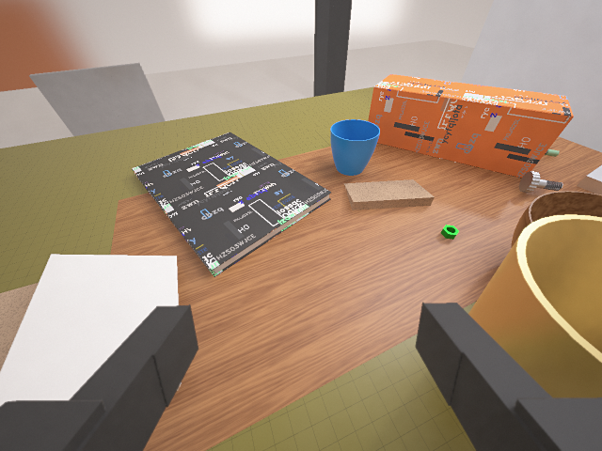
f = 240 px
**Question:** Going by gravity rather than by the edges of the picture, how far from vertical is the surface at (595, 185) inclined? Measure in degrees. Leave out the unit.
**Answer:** 1

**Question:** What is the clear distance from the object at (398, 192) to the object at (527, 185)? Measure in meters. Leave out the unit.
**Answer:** 0.111

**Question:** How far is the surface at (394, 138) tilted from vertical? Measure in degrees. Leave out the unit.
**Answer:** 0

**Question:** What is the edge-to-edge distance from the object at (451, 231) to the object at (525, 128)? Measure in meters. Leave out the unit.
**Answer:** 0.140

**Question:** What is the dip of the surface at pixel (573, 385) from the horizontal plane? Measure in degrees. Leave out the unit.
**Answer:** 82

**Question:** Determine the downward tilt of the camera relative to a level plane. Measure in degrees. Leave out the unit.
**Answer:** 46

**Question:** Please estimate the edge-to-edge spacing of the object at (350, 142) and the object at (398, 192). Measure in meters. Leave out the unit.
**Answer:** 0.016

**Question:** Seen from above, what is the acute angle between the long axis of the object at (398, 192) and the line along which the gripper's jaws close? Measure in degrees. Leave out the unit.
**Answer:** 3

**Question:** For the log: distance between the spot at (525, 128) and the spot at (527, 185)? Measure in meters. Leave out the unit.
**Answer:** 0.065

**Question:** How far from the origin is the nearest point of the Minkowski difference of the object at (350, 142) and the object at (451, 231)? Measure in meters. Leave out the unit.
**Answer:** 0.117

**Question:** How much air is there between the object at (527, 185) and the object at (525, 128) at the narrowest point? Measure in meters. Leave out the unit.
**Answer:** 0.015

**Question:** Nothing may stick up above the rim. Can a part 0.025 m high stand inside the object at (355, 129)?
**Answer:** Yep.

